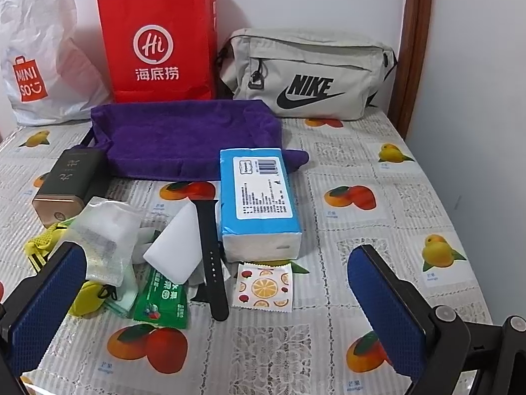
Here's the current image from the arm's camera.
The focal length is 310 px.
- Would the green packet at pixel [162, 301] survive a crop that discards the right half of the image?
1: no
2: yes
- 2
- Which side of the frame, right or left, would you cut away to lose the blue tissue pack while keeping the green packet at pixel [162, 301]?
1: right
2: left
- 1
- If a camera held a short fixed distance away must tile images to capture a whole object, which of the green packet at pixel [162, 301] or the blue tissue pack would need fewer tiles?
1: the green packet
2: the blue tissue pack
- 1
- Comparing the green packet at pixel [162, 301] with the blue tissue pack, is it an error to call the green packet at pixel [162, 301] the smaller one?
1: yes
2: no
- 2
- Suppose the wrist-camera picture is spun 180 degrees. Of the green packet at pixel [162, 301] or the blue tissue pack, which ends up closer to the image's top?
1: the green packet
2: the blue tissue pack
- 1
